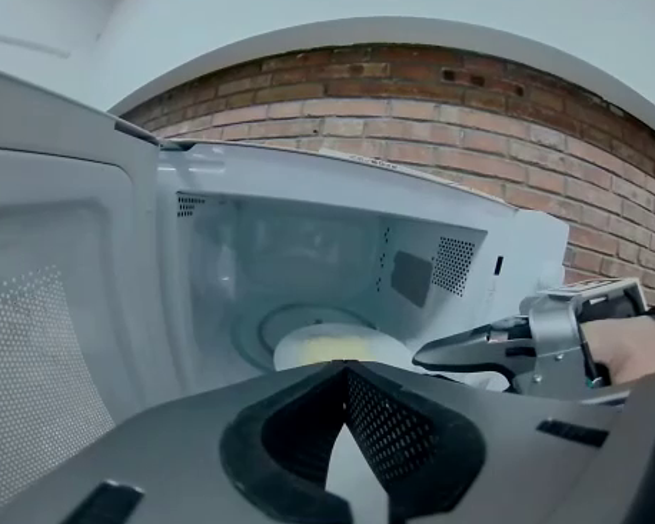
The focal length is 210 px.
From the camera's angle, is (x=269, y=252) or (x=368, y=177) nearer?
(x=368, y=177)

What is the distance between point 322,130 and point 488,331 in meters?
0.589

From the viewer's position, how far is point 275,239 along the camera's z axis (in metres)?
0.410

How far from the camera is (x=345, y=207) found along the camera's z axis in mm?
157

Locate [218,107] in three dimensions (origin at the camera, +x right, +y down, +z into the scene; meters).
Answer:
(-0.398, -0.547, 0.633)

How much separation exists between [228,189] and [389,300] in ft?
1.092

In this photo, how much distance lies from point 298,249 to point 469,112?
1.748 feet

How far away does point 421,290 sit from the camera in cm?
30.1

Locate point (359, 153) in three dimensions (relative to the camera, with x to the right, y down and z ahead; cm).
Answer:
(8.0, -28.0, 51.4)

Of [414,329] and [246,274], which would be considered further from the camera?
[246,274]

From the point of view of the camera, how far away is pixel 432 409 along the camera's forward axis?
0.200 ft

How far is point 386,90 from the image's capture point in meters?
0.458

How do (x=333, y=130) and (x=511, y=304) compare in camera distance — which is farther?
(x=333, y=130)

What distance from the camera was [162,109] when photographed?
734mm

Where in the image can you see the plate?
[321,344]

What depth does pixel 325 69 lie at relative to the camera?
495 millimetres

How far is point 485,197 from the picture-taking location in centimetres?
17.8

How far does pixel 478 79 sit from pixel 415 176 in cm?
54.9
